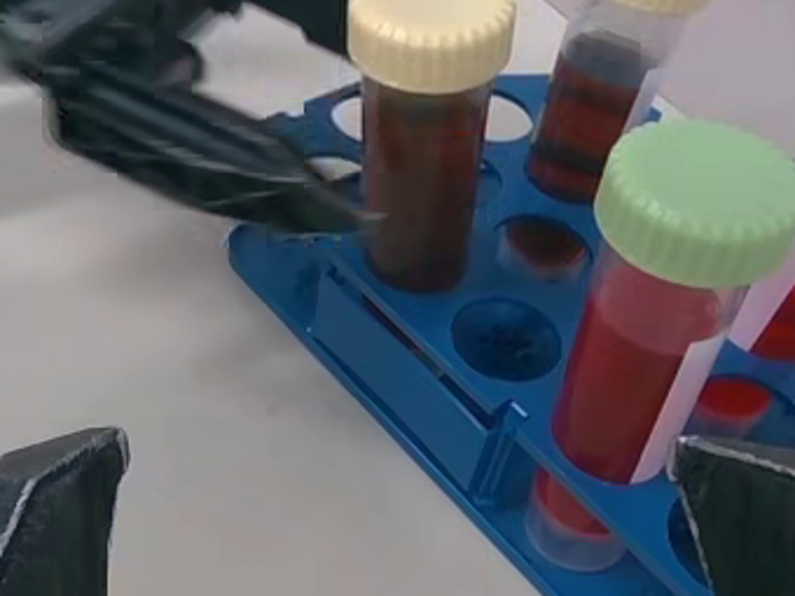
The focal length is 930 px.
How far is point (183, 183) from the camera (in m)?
0.215
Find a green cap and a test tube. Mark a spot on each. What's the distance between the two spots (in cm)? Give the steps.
Green cap: pixel (702, 202), depth: about 15.3 cm
Test tube: pixel (431, 19), depth: about 18.7 cm
Difference in the image plane: about 6.0 cm
Depth difference = 18.7 - 15.3 = 3.4 cm
Distance = sqrt(difference in the image plane^2 + depth difference^2) = sqrt(6.0^2 + 3.4^2) = 6.9 cm
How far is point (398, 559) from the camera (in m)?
0.239
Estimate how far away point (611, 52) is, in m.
0.226
